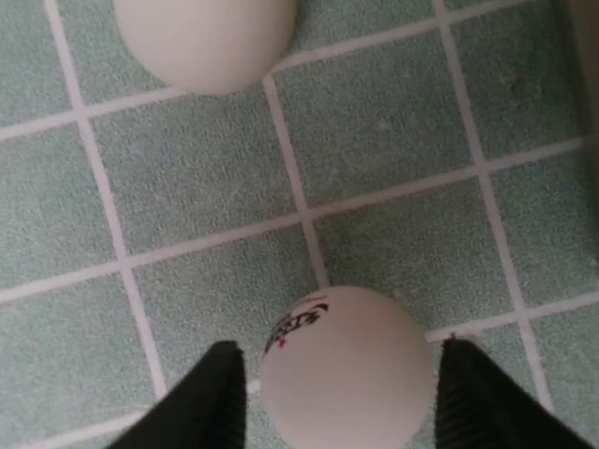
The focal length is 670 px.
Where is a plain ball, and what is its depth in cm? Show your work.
Location: (205, 14)
Endpoints: (117, 21), (295, 21)
Size in the image = 295 - 117 = 178 px
Actual size ≈ 4.0 cm
Depth = focal length × actual size / size in the image = 670 × 4.0 / 178 = 15.1 cm
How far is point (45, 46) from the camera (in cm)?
17.2
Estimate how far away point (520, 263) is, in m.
0.179
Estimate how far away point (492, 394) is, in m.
0.093
